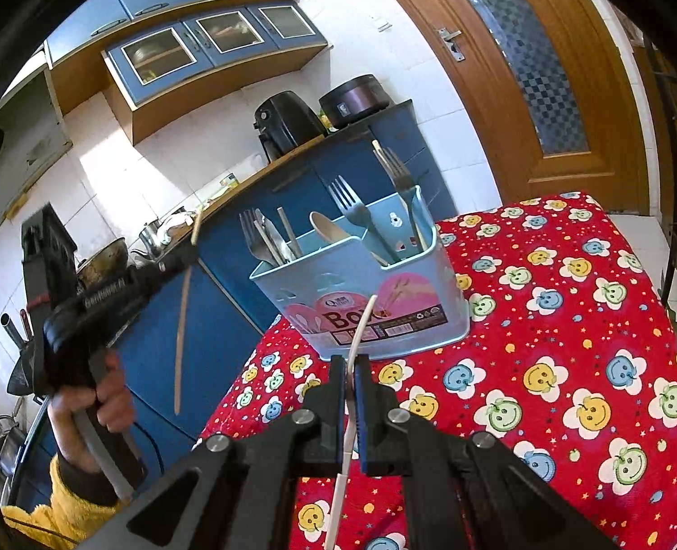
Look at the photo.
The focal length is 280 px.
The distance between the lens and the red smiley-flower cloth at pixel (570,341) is 167 mm.
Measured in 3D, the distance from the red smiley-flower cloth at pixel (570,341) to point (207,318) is 738 mm.
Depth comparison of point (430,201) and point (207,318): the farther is point (430,201).
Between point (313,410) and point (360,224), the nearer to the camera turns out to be point (313,410).
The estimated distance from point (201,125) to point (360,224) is 1257 mm.
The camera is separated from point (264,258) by 320 mm.
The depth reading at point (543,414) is 141 mm.
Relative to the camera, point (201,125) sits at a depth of 1078 mm.
